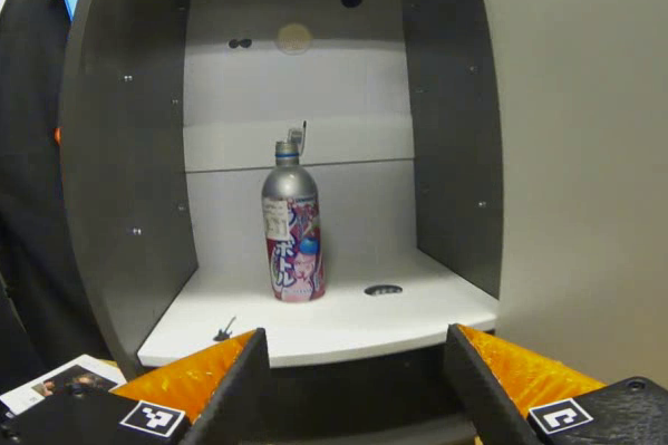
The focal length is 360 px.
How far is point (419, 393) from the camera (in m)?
0.403
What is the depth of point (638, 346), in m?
0.139
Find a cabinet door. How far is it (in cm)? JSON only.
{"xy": [655, 127], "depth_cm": 14.0}
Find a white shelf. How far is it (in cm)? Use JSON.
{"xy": [321, 325], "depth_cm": 30.7}
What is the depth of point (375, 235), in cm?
53.6
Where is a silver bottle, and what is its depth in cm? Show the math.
Pixel: (293, 228)
Edges: (264, 217), (319, 211)
Size in pixels = √((319 − 264)² + (217 − 211)²) = 55 px
True size ≈ 6.0 cm
Distance from the camera = focal length × true size / size in pixels = 360 × 6.0 / 55 = 39.3 cm
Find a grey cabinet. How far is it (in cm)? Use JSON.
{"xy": [128, 138], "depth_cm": 29.1}
